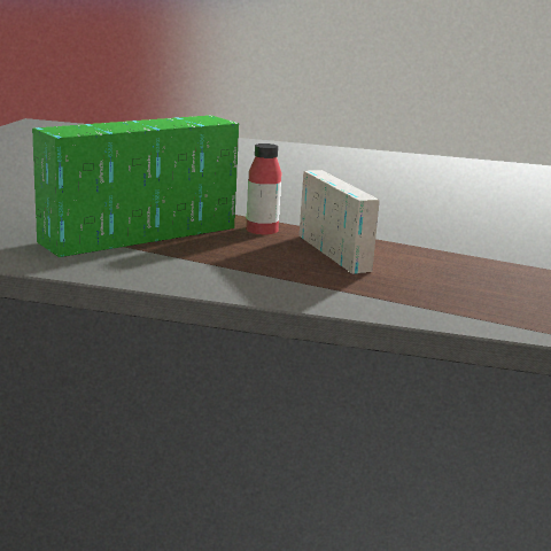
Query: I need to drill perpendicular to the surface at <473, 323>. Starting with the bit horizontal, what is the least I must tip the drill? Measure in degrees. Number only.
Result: 90
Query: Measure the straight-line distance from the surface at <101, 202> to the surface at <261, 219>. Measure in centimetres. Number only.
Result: 21.5
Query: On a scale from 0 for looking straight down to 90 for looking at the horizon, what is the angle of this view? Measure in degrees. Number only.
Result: 70
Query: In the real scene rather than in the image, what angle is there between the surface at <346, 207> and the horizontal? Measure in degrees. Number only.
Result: 90
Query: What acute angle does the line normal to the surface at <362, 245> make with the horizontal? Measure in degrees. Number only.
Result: 0
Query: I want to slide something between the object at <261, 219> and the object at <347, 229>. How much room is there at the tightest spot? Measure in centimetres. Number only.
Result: 3.1
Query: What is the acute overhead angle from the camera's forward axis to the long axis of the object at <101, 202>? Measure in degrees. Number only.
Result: 51
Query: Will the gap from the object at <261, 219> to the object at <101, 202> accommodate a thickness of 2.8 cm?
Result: no
